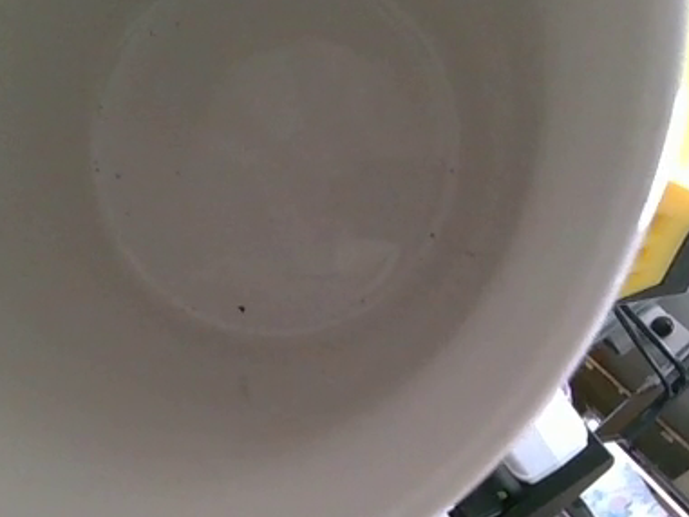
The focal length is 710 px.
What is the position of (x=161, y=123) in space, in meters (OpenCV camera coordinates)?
(-0.026, -0.019, 0.103)

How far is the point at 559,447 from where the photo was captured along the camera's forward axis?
0.462 m

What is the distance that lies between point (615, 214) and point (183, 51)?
70 millimetres

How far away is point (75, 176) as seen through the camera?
9.9cm

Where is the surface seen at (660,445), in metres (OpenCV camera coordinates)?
(2.129, 1.261, 4.780)

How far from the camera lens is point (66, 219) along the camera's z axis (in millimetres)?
97

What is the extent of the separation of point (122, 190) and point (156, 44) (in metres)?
0.021

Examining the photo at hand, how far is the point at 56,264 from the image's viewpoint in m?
0.094

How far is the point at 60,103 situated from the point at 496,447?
0.074 meters

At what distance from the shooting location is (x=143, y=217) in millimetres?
104

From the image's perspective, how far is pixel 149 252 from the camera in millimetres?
104

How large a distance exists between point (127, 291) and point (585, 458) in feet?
1.468

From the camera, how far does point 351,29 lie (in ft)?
0.334

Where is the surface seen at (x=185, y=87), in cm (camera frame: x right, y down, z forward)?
(-2.3, -2.4, 10.3)

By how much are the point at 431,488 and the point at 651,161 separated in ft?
0.092

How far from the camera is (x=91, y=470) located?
0.230 ft

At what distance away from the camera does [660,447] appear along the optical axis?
477.8 cm
